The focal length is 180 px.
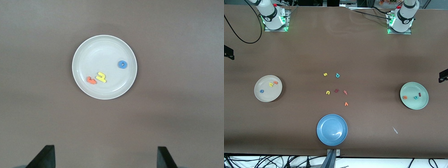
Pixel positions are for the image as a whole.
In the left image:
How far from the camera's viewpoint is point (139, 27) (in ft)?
1.736

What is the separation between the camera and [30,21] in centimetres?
53.4

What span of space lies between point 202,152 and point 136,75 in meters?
0.375

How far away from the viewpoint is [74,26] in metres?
0.534

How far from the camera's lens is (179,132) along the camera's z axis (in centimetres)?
59.7

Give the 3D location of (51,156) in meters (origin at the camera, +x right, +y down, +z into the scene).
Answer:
(-0.050, 0.060, 0.144)

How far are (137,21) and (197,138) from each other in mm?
450

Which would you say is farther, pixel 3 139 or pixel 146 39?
pixel 3 139

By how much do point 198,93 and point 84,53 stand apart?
0.392m

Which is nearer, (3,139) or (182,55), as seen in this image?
(182,55)

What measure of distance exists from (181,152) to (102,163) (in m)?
0.289

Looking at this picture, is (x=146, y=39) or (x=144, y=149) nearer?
(x=146, y=39)

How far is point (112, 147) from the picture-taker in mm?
617

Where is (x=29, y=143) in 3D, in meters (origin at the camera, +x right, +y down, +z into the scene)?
(-0.292, 0.210, 0.624)

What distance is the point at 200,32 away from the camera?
527 mm

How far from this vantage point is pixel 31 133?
24.23 inches

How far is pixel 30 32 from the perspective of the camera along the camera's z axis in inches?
21.30
